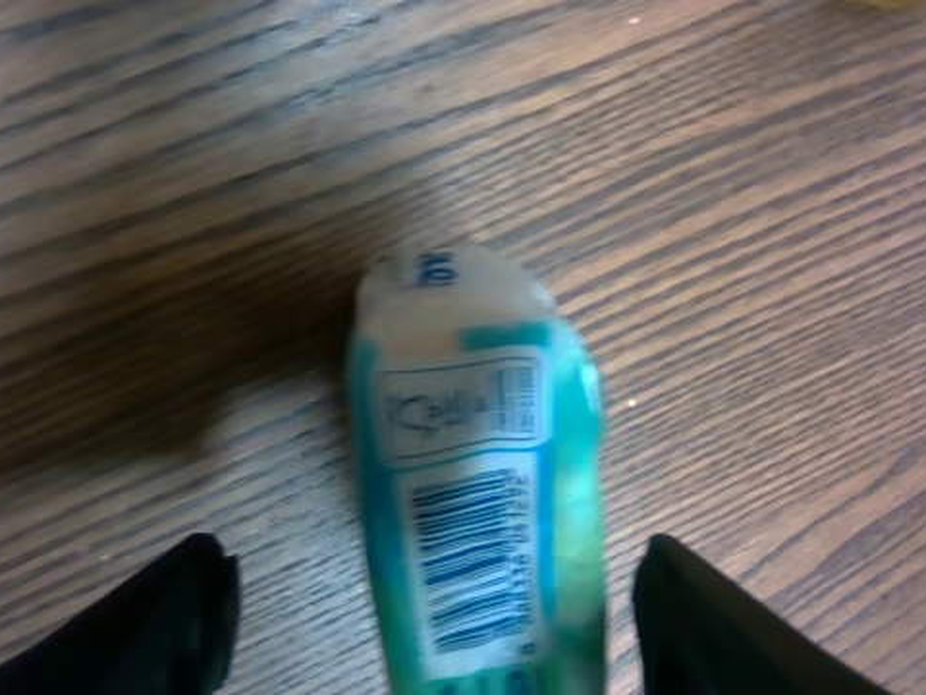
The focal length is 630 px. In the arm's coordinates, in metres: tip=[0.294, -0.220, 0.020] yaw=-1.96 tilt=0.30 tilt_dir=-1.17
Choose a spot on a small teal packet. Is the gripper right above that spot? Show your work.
Small teal packet: at (475, 394)
Where the gripper would land: (408, 571)
Error right in the picture: about 0.002 m
Error up in the picture: about 0.034 m
Picture right, in the arm's axes = (cos(yaw), sin(yaw)) = (cos(-1.96), sin(-1.96)) = (-0.379, -0.925)
Picture up, in the arm's axes = (-sin(yaw), cos(yaw)) = (0.925, -0.379)
Move = error right * picture right + error up * picture up = 0.002 * (-0.379, -0.925) + 0.034 * (0.925, -0.379) = (0.031, -0.015) m
Target = tip + move = (0.294, -0.220) + (0.031, -0.015) = (0.325, -0.235) m
Distance to move = sqrt(0.031^2 + (-0.015)^2) = 0.034 m
Lined up (within 0.02 m)? 0.034 >= 0.02, so no
